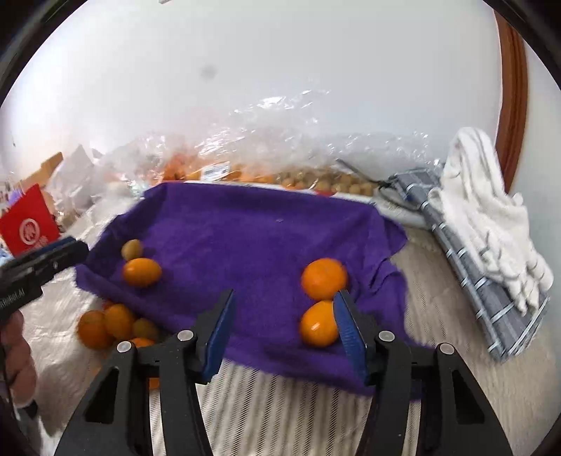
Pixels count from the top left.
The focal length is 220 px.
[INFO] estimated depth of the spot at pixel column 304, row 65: 30.8 cm
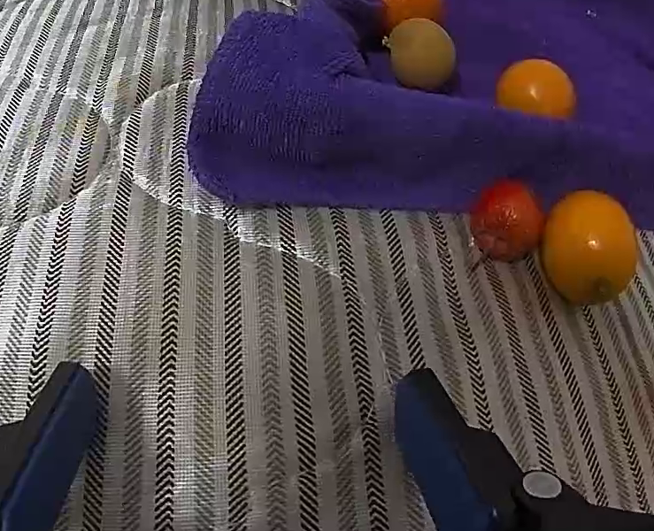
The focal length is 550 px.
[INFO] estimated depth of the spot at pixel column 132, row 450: 10.9 cm
